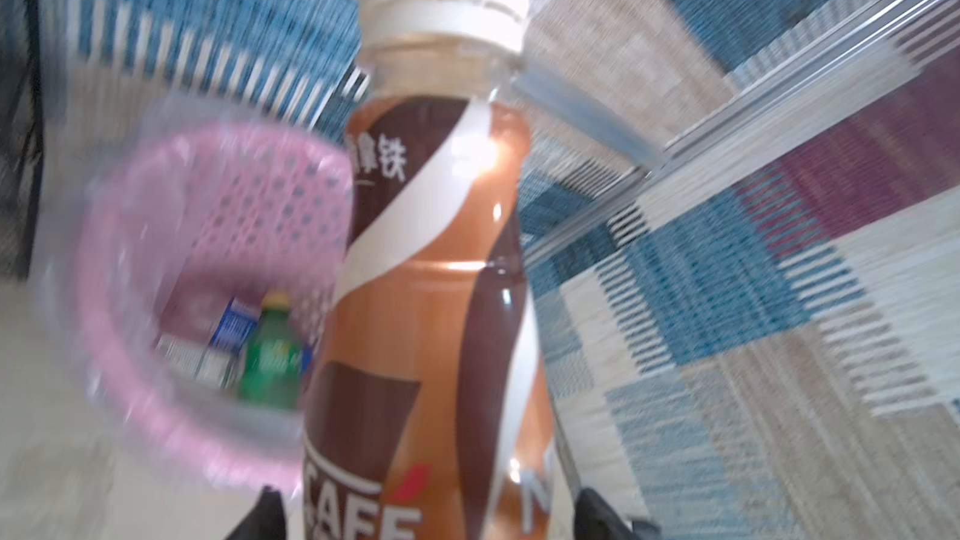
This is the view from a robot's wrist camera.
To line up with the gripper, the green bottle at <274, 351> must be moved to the right in this image.
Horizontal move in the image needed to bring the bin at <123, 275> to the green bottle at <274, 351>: right.
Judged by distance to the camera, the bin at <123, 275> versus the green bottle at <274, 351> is closer.
